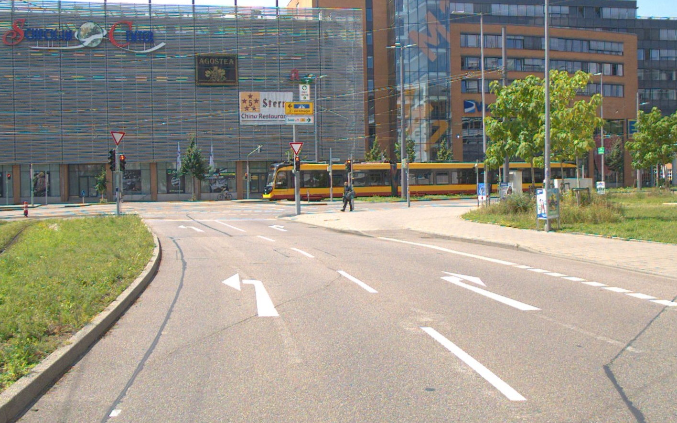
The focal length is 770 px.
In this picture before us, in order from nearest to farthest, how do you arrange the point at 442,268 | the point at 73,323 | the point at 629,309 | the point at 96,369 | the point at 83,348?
the point at 96,369, the point at 83,348, the point at 73,323, the point at 629,309, the point at 442,268

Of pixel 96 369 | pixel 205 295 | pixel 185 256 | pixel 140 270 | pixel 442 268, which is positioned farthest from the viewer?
pixel 185 256

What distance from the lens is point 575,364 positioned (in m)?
6.84

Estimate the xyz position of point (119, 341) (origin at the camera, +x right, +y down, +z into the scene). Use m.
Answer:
(-2.24, 1.27, 7.90)

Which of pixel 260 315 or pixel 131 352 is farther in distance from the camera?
pixel 260 315

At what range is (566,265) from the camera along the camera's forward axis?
15.5 m

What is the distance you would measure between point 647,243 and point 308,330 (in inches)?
503

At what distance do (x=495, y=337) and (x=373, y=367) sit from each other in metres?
1.83

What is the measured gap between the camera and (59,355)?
663cm

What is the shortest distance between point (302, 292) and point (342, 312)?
2.03 meters

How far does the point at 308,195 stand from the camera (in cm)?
6023

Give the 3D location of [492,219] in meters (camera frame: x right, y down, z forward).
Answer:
(5.89, 0.28, 29.68)

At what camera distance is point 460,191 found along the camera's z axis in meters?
78.5

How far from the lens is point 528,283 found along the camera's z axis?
1267cm

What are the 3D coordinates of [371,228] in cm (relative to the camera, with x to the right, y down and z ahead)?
(123, 60, 2896)

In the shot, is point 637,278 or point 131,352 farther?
point 637,278

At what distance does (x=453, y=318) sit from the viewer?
370 inches

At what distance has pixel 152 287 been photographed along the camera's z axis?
1216 centimetres

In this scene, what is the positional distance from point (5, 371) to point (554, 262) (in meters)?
12.4

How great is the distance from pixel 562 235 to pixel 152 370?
1739 centimetres

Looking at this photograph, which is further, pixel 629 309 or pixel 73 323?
pixel 629 309

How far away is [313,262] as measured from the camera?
53.9 feet

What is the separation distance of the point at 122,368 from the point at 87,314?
2171 millimetres
